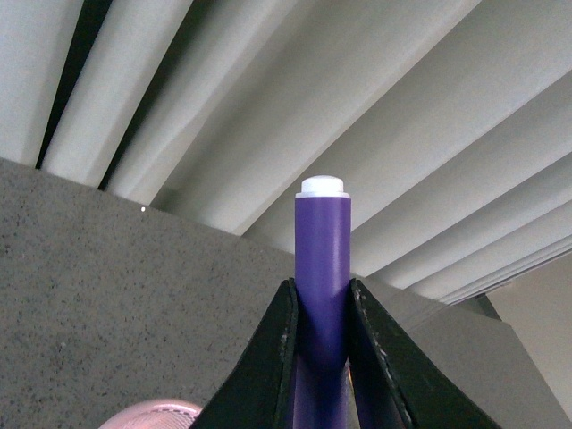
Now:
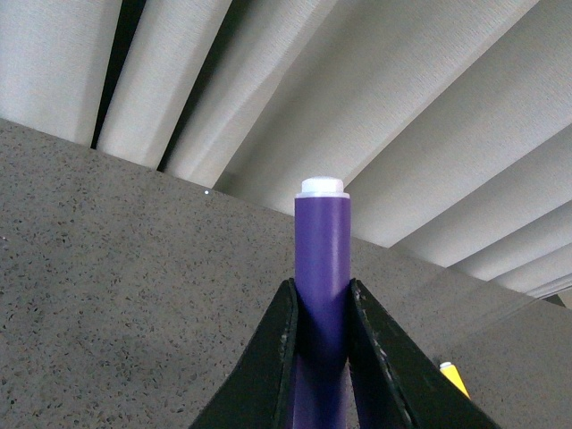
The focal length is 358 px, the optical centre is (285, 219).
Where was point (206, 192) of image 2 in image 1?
[143, 209]
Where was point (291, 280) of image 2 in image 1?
on the gripper
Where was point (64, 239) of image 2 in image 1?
[7, 250]
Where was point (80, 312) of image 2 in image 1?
[20, 313]
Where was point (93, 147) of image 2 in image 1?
[38, 168]
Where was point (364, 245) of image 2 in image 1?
[288, 257]
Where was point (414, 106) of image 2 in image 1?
[317, 146]
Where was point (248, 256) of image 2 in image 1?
[177, 265]
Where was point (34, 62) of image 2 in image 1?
out of view
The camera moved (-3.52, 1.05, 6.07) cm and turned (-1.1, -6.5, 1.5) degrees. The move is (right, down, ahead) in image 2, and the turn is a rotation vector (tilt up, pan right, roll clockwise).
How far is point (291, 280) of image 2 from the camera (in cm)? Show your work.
Match in image 1: it moves with the camera, so can't triangulate
Estimated depth ≈ 9.9 cm
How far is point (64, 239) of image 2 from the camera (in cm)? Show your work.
Match in image 1: (7, 250)
Lens distortion: small
Corrected for the turn = (7, 250) rotated by (1.1, 6.5, -1.5) degrees = (68, 247)
Disparity in y = 247 − 239 = 8 px, too small to triangulate
Estimated depth ≈ 23.5 cm
